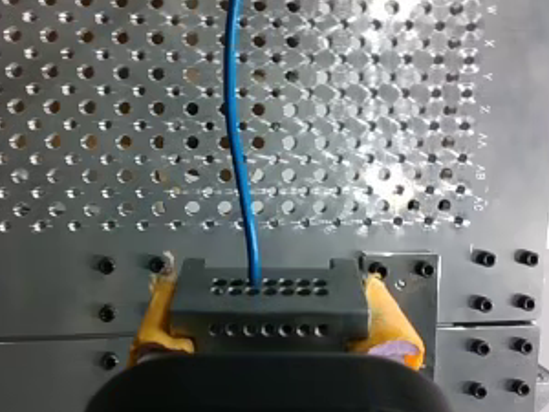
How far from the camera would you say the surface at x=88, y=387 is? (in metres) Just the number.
0.342
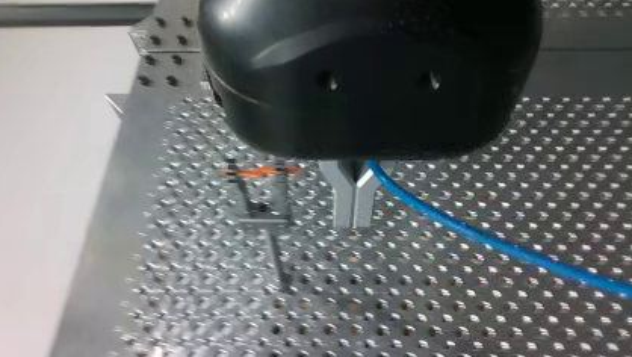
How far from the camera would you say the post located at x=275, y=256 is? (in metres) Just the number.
0.323
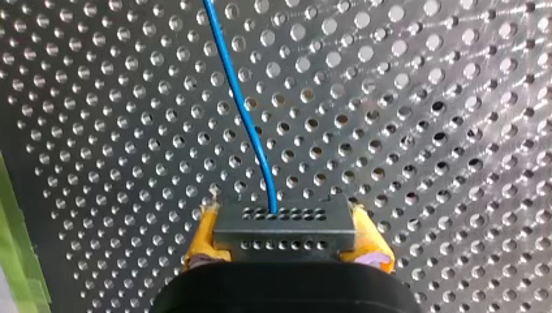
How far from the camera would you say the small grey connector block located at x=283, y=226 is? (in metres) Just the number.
0.111
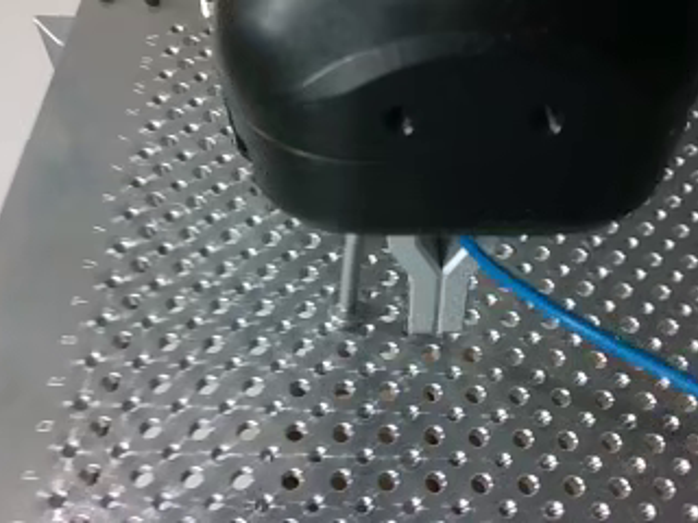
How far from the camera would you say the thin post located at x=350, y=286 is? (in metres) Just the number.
0.292
